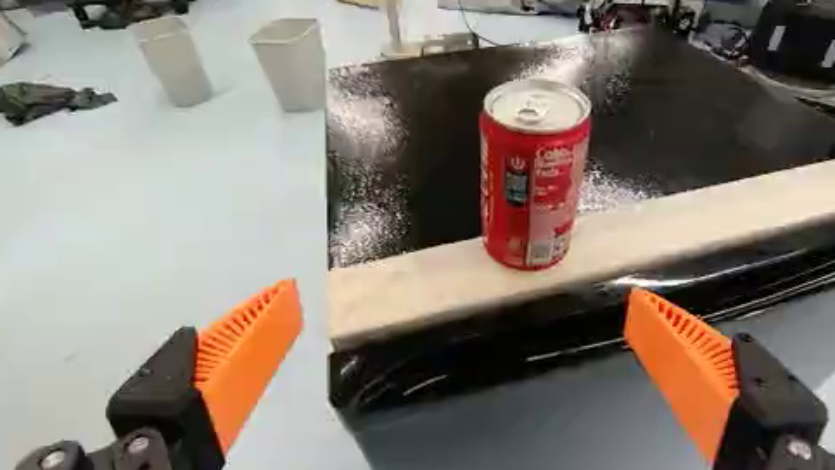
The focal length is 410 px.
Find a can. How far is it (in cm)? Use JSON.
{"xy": [536, 178], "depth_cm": 21.0}
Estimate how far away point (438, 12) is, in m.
3.260
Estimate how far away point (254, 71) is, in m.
2.503
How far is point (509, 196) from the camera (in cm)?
22.3
